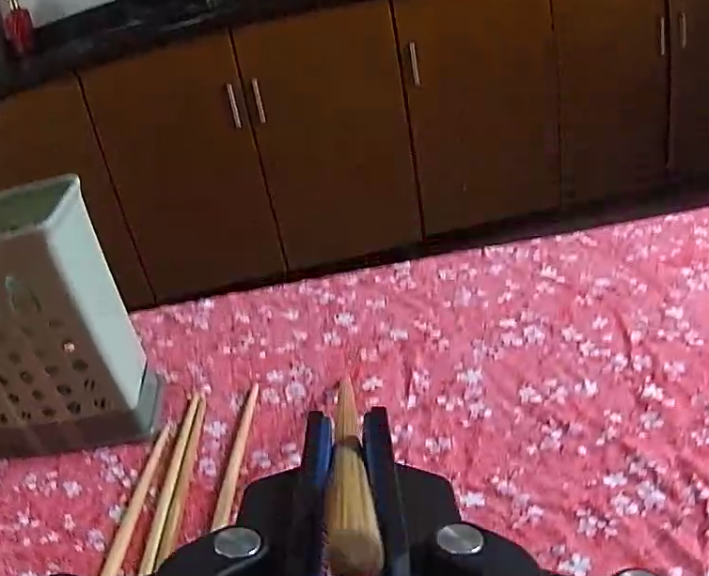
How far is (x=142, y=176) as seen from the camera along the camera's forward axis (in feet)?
4.346

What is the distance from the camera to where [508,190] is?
4.977ft

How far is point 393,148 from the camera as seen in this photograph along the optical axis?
140.0 centimetres

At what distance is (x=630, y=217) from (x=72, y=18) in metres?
1.816

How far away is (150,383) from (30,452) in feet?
0.291

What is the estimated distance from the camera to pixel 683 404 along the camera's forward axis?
26.4 centimetres

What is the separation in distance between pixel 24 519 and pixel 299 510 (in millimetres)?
258

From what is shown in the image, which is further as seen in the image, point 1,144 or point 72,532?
point 1,144

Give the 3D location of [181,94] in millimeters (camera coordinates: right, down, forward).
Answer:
(-394, -443, 1239)

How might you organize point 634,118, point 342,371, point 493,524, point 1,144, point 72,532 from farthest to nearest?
point 634,118
point 1,144
point 342,371
point 72,532
point 493,524

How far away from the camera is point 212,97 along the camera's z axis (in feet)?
4.119

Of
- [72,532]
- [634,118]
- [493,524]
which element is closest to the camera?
[493,524]

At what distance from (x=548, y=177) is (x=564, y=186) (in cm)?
6.4

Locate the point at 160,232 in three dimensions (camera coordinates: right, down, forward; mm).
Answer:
(-491, -140, 1411)

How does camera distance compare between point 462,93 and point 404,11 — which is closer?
point 404,11

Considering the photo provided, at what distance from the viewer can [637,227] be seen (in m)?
0.414

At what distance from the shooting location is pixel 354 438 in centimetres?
11.9

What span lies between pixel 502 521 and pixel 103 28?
69.95 inches

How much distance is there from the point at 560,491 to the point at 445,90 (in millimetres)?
1246

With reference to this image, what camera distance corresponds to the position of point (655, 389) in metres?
0.277

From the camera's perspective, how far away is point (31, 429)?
292 mm

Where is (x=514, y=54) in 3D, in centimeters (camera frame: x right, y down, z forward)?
(39.5, -57.4, 130.9)

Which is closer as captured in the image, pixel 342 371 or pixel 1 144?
pixel 342 371
